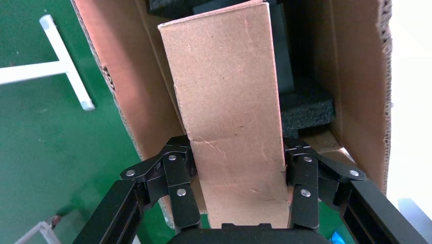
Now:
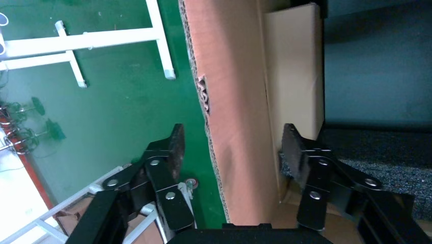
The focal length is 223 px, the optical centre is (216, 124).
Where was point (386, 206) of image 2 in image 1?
on the gripper
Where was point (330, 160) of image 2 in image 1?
on the gripper
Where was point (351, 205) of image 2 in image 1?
on the gripper
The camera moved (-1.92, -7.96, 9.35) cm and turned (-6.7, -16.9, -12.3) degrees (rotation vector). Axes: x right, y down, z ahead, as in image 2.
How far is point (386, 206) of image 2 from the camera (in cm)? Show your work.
In image 1: it moves with the camera, so can't triangulate
Depth by eye ~ 8.7 cm
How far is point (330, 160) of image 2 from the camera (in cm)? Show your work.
In image 1: it moves with the camera, so can't triangulate
Depth by eye ~ 12.2 cm
